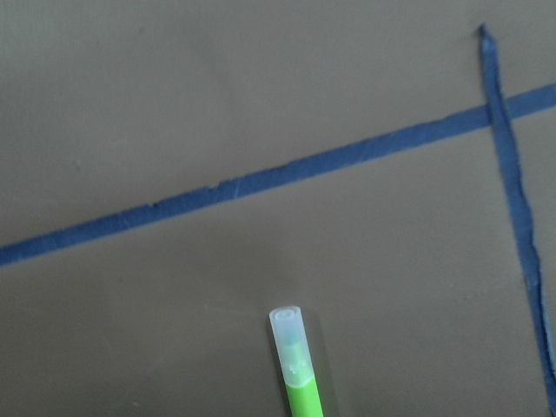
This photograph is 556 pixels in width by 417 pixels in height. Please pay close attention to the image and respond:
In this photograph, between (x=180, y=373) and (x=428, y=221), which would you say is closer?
(x=428, y=221)

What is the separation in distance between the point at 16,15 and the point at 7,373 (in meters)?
0.18

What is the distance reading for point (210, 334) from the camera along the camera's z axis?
8.26 inches

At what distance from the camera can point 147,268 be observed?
0.673ft

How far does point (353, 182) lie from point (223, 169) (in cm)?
6.2

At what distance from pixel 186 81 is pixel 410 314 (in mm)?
156

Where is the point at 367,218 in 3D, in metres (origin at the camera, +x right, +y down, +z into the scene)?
(0.043, 0.004, 0.194)

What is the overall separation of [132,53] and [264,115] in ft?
0.22

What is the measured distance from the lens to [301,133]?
0.19 m

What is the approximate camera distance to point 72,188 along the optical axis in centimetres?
20.0

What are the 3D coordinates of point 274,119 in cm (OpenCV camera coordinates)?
(-0.2, -4.3, 18.8)

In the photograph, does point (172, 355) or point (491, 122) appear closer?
point (491, 122)

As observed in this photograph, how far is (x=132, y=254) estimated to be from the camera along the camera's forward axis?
20.4 centimetres

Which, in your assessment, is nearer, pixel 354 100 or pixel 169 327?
pixel 354 100

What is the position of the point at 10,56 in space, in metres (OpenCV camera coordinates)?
(-0.126, -0.073, 0.189)

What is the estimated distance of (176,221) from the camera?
0.20 metres

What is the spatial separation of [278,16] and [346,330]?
154 millimetres

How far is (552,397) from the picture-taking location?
0.674 feet

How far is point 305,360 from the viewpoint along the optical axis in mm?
207

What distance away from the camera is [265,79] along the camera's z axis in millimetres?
185

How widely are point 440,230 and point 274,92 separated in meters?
0.10
